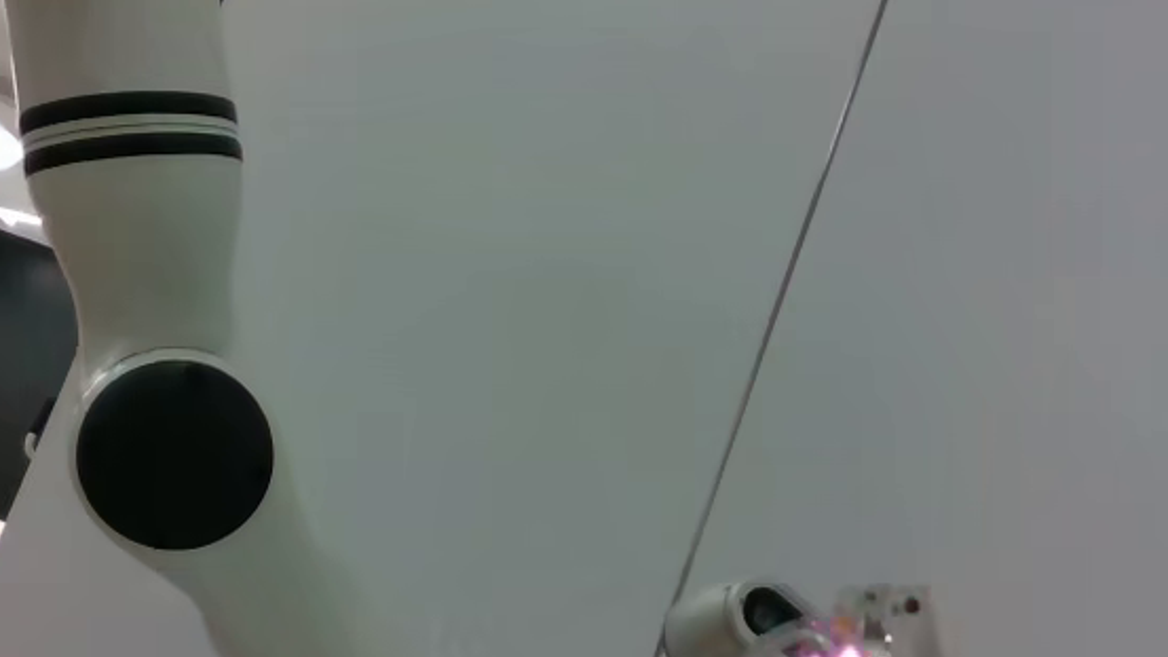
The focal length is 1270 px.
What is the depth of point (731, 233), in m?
0.73
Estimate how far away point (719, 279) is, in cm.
72.8
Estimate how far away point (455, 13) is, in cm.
73.4
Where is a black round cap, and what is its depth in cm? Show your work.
Location: (174, 453)
Edges: (107, 387), (243, 523)
Span in pixels = sqrt((243 - 107)^2 + (523 - 387)^2) = 192 px
True span ≈ 5.7 cm
Depth = focal length * true span / span in pixels = 1270 * 5.7 / 192 = 37.7 cm
